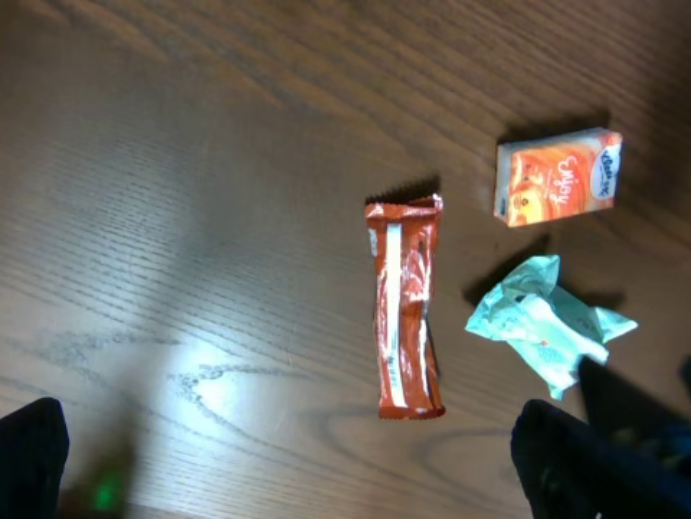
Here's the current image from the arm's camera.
with the orange tissue pack as reference, is the pale teal-and-white foil packet up or down in the image

down

is a 3 cm opening between the fingers too small for the orange tissue pack? True or false?

true

In which horizontal direction must the orange tissue pack be translated to be centred in the frame?

left

Should the pale teal-and-white foil packet go left or right if it is to be horizontally centred in this photo?

left

